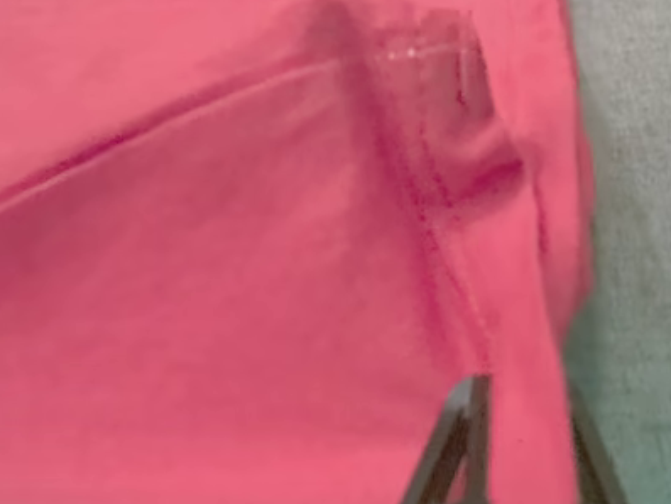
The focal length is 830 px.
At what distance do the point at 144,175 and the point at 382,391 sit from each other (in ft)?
0.182

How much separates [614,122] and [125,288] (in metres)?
0.103

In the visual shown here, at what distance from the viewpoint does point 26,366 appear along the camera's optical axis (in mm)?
155

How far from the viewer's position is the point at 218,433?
137mm

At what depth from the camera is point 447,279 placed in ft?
0.433

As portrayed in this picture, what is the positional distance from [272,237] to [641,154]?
0.255 ft

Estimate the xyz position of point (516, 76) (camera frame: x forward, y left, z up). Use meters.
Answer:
(0.177, -0.038, 0.037)

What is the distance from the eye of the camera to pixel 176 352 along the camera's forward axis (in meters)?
0.145

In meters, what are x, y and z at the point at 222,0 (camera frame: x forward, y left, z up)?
(0.253, 0.030, 0.070)

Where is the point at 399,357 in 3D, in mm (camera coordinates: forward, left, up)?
(131, -10, -17)

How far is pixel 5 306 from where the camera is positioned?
0.160 m

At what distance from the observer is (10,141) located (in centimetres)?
21.6

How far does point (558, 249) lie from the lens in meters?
0.132

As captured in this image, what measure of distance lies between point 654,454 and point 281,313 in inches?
2.52

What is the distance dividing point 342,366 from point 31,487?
52 millimetres

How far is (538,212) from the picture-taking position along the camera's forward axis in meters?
0.132

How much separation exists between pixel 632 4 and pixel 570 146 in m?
0.080

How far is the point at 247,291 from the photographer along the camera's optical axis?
0.469 feet
